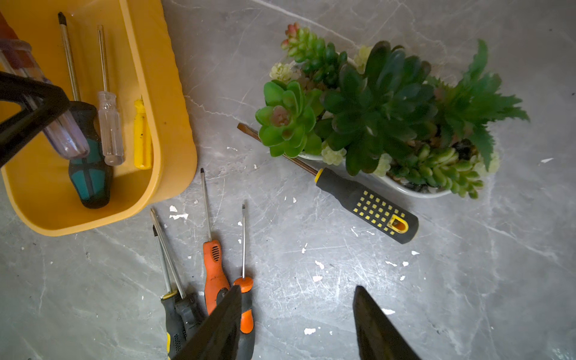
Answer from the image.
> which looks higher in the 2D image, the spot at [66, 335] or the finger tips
The finger tips.
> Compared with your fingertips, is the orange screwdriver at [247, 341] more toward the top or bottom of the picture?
Bottom.
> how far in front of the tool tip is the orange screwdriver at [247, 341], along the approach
5.2 centimeters.
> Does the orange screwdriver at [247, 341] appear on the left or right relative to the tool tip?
Left.
